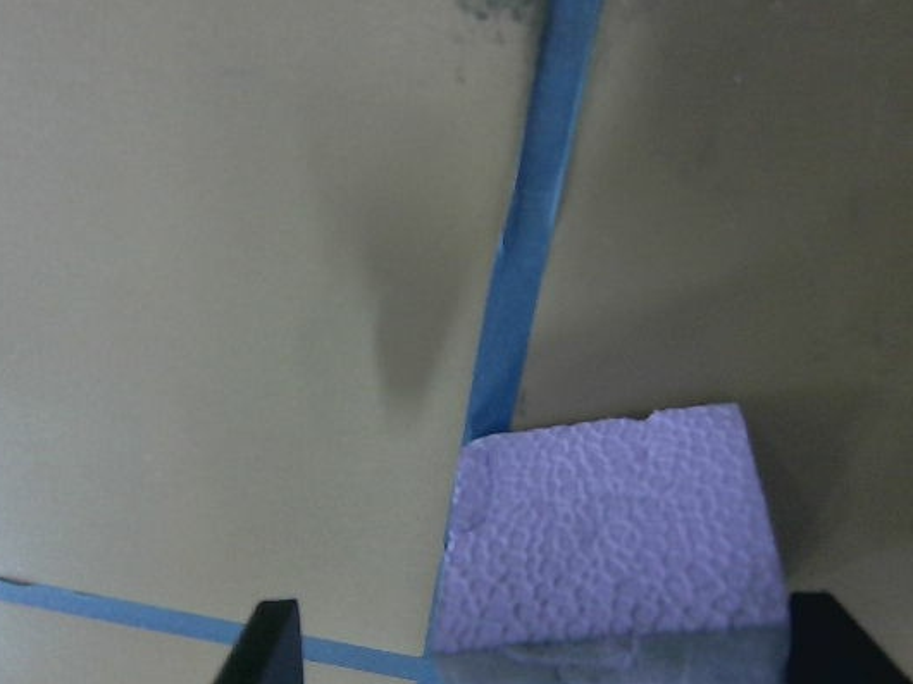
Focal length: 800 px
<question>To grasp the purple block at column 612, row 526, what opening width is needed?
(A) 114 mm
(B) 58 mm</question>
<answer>B</answer>
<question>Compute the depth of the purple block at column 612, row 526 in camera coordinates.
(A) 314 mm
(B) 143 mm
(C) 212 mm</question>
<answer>B</answer>
